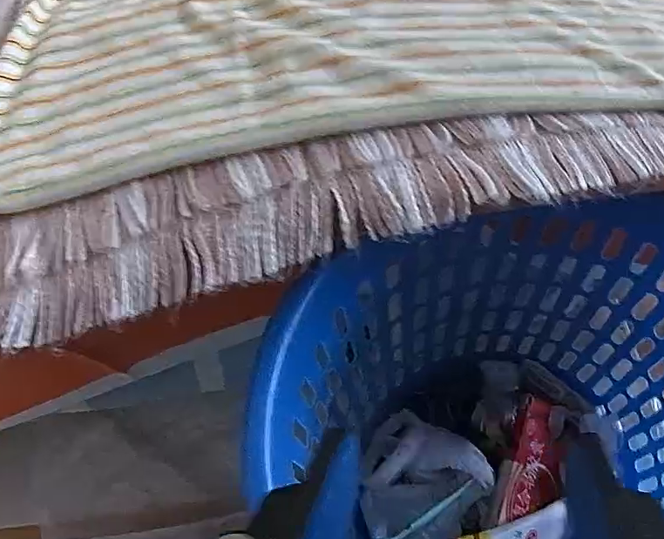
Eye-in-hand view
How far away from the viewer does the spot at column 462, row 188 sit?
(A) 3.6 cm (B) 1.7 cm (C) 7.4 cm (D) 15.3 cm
(D) 15.3 cm
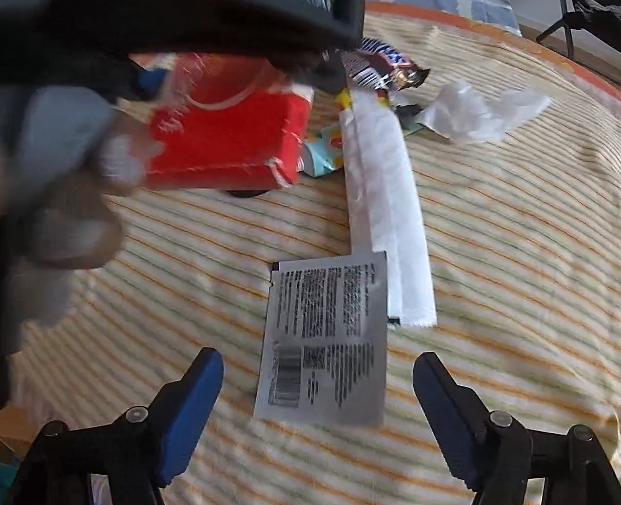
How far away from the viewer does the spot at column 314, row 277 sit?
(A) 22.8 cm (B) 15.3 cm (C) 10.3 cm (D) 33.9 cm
(B) 15.3 cm
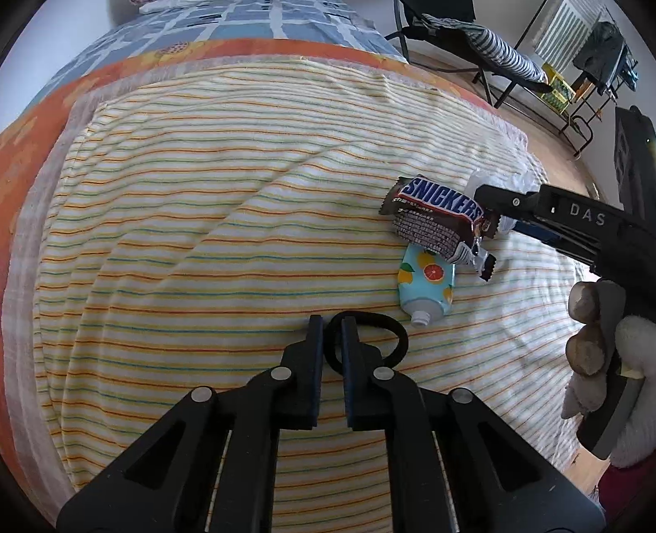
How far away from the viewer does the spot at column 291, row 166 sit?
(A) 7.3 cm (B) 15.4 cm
(B) 15.4 cm
